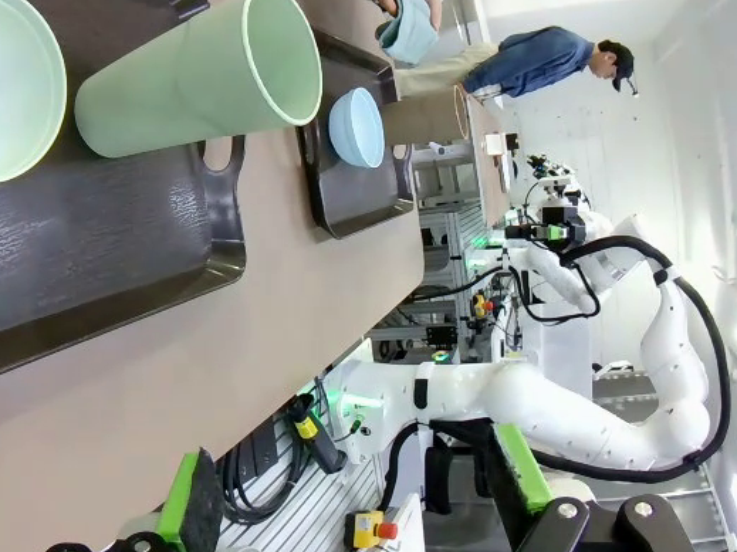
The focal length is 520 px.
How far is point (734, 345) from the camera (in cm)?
323.0
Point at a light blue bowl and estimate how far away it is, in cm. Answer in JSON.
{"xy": [354, 121], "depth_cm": 71.9}
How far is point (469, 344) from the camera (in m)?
3.012
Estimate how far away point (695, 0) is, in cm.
337.0
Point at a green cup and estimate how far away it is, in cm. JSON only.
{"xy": [237, 71], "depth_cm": 27.4}
